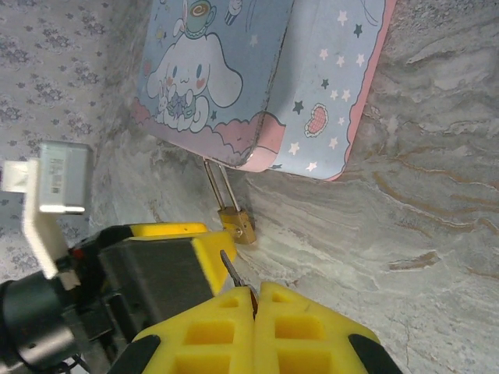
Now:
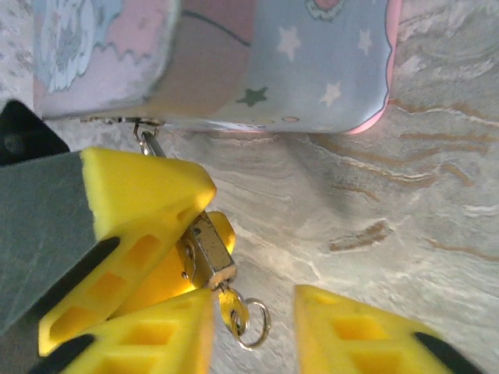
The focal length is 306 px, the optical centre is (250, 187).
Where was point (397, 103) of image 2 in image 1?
[449, 173]
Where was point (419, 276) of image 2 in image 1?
[458, 291]
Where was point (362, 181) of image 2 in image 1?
[419, 222]
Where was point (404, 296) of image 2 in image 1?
[446, 304]
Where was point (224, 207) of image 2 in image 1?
[296, 229]
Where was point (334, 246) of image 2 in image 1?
[393, 266]
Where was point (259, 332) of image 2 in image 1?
hidden
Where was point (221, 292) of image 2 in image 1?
moved
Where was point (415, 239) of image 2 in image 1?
[456, 266]
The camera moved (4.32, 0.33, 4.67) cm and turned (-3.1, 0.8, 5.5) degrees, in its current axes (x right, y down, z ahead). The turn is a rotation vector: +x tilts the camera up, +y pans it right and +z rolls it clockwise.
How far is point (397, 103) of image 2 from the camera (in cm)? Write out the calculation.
Same point in image 1: (449, 173)
Lens distortion: small
Without the rotation = (449, 173) rotated by (3.1, -0.8, -5.5) degrees = (441, 138)
Shift in x = 441 - 397 = 44 px
Pixels from centre = 441 - 250 = 191 px
Depth = (focal length * move right - pixels from centre * move ahead) / shift = (306 * 4.32 - 191 * 4.67) / 44 = (1321.92 - 891.97) / 44 = 429.95 / 44 = 9.8 cm
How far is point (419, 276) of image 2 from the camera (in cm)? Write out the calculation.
Same point in image 1: (458, 291)
Lens distortion: small
Without the rotation = (458, 291) rotated by (3.1, -0.8, -5.5) degrees = (457, 252)
Shift in x = 457 - 419 = 38 px
Pixels from centre = 457 - 250 = 207 px
Depth = (focal length * move right - pixels from centre * move ahead) / shift = (306 * 4.32 - 207 * 4.67) / 38 = (1321.92 - 966.69) / 38 = 355.23 / 38 = 9.3 cm
